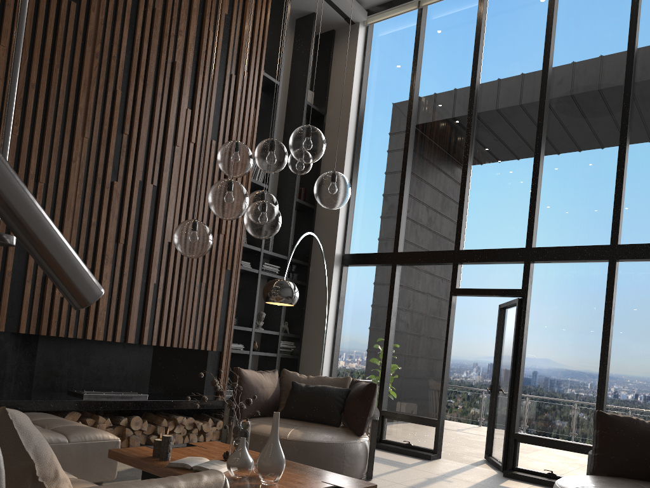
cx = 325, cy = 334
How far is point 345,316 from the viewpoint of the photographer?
25.4 ft

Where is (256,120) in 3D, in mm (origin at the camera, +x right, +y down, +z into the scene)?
(-817, -2562, 6653)

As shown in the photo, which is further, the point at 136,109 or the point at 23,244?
the point at 136,109

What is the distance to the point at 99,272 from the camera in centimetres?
519

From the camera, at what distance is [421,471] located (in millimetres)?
5782

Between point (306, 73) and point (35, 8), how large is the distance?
3.76 m

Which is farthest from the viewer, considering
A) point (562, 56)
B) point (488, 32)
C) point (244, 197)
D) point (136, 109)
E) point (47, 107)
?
point (488, 32)

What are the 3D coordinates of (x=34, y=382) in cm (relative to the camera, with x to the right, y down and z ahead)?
(-275, 46, 526)

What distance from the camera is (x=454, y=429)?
10.1 meters

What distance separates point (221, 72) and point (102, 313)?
306cm

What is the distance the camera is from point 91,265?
5160 millimetres

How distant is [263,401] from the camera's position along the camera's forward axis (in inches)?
215

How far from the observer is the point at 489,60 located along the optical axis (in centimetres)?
678

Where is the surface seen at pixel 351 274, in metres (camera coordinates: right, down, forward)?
(0.37, -0.84, 7.75)

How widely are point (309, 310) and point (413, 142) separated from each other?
104 inches

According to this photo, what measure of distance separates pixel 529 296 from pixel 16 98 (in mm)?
5292

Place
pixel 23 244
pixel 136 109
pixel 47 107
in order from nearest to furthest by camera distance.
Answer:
1. pixel 23 244
2. pixel 47 107
3. pixel 136 109

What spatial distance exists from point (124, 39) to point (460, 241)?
13.6ft

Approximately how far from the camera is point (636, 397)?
216 inches

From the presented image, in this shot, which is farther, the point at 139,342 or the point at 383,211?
the point at 383,211

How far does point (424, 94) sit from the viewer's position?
7.30 metres

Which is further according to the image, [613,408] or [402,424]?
[402,424]

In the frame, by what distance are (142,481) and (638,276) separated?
5406 millimetres
